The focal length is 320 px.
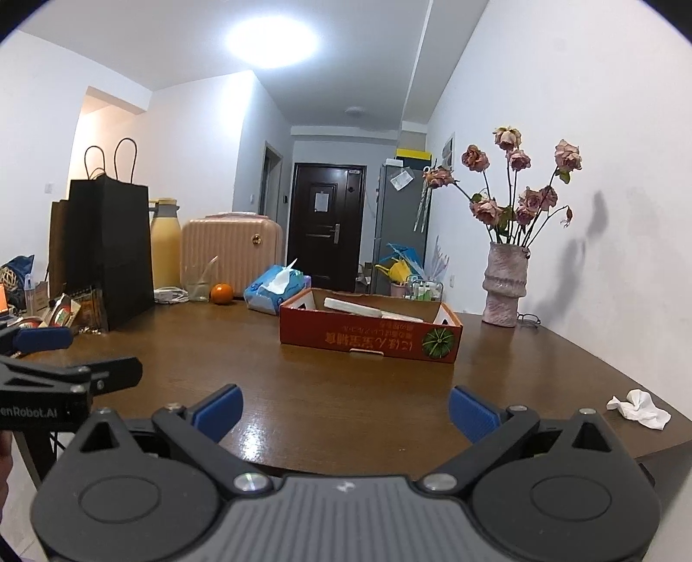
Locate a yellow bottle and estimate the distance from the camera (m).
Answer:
(167,247), 0.899 m

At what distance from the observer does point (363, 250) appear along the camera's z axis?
16.934 feet

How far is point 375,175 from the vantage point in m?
4.88

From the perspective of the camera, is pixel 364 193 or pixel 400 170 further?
pixel 364 193

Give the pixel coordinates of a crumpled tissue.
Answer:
[641, 409]

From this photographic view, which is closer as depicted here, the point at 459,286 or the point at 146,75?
the point at 459,286

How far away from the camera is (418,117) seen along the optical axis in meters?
3.41

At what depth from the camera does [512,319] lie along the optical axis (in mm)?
866

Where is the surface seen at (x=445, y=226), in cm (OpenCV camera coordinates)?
(82.6, -72.1, 256.8)

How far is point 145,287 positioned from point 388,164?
309.3 cm

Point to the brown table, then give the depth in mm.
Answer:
[302, 380], 452 mm

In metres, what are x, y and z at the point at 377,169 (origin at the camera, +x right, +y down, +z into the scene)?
(0.494, -2.307, 4.848)

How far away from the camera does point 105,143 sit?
2756 mm

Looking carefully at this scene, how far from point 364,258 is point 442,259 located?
2.70m

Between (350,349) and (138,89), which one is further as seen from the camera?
(138,89)

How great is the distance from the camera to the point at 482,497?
0.05 m

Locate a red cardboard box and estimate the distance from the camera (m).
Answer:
(370,334), 0.558 m

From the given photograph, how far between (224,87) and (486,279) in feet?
11.04

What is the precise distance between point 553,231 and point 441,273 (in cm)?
165.8

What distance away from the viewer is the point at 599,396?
0.42 metres

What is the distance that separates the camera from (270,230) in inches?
34.52
